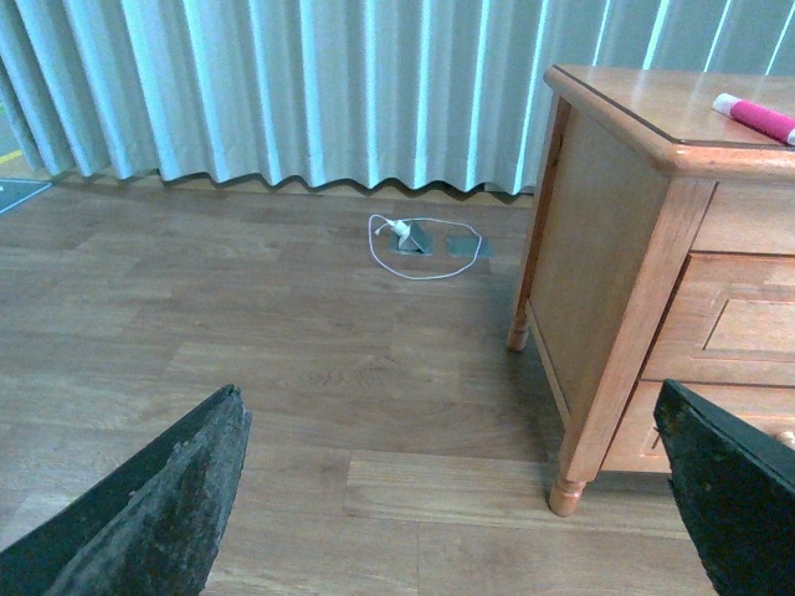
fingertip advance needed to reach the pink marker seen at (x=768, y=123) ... 34 cm.
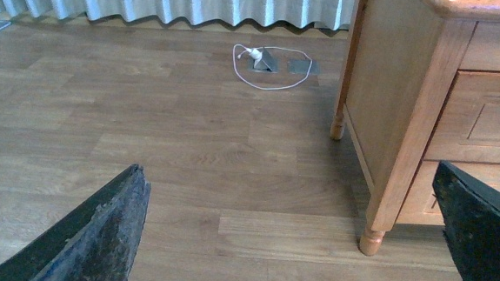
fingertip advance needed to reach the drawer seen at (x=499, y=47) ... 31 cm.
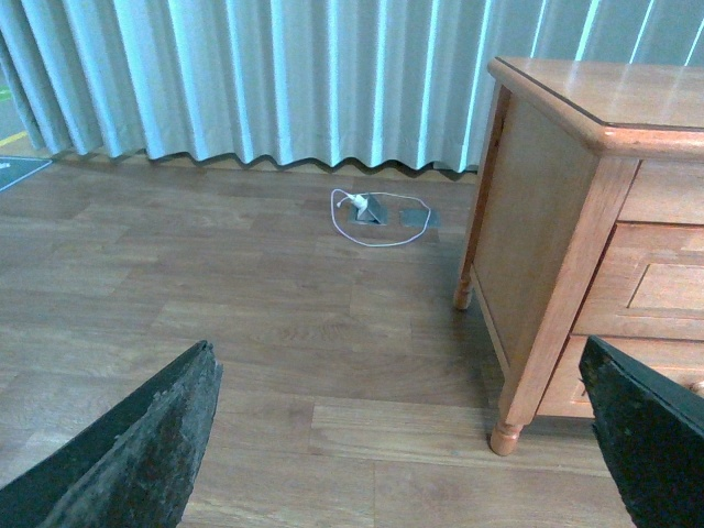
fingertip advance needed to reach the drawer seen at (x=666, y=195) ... 32 cm.
